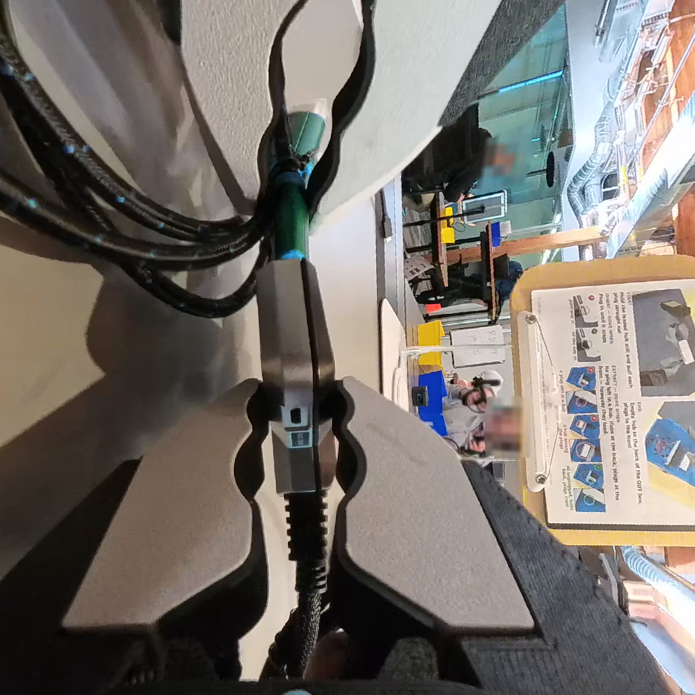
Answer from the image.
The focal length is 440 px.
the surface at <360, 164> depth - 136 mm.
measured distance the surface at <360, 164> to the surface at <174, 627> - 123 mm.
closest between the surface at <174, 627> and the surface at <488, 362> - The surface at <174, 627>.
farther-by the surface at <664, 647> vs the surface at <73, 115> - 4507 mm.
